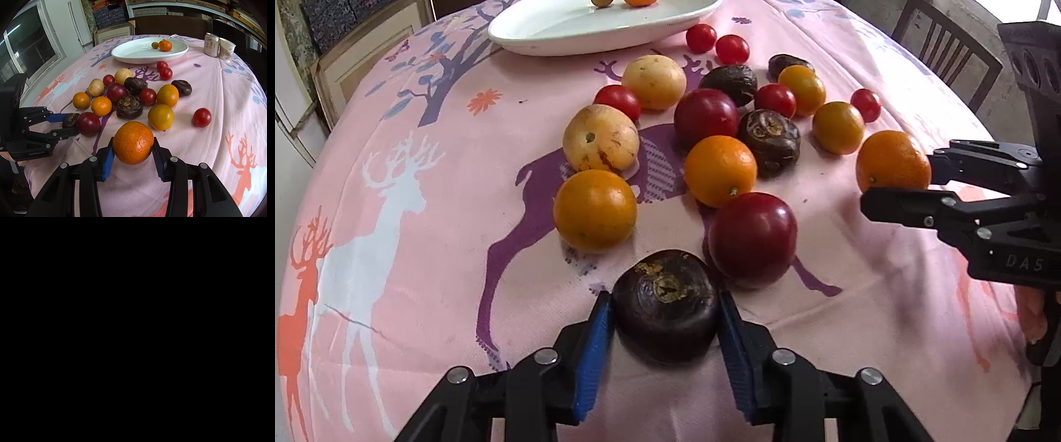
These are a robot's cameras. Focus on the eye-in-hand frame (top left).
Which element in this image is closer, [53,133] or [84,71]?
[53,133]

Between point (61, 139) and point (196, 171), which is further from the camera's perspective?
point (61, 139)

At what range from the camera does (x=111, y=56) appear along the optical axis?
0.35m

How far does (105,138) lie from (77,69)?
0.35 meters

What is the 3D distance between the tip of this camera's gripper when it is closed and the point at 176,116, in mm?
78

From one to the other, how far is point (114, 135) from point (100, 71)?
0.733 feet

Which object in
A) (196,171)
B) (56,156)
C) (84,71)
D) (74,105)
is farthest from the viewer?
(84,71)

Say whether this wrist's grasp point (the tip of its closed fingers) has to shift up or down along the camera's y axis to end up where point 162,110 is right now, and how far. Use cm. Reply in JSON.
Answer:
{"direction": "up", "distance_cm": 4.1}

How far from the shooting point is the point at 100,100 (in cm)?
16.9

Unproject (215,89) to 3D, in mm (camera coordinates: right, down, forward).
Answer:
(177, -52, 170)

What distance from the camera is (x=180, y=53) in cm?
20.4

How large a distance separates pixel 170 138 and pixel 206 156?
6.1cm

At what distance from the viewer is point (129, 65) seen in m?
0.27

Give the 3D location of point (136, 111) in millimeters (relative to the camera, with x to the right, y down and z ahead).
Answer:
(3, -3, 159)

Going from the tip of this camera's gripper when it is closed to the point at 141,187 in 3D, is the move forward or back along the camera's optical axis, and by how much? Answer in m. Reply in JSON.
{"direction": "back", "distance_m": 0.027}

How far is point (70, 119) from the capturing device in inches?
6.65

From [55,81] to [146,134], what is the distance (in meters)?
0.47

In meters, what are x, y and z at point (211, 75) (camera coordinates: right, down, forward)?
(0.203, -0.101, 0.199)

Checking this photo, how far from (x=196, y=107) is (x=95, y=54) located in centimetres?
48.3

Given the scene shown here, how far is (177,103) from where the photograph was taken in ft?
0.56

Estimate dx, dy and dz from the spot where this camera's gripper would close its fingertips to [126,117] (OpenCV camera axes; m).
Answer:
(-0.013, -0.030, 0.034)

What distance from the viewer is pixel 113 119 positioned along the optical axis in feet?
0.57

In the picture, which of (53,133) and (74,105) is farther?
(74,105)

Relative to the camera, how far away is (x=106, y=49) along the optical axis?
431 millimetres

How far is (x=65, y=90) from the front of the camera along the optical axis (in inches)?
10.90

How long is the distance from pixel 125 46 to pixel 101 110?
0.32 m

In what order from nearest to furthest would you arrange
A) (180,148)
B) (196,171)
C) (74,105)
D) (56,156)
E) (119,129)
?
(196,171) < (119,129) < (180,148) < (56,156) < (74,105)
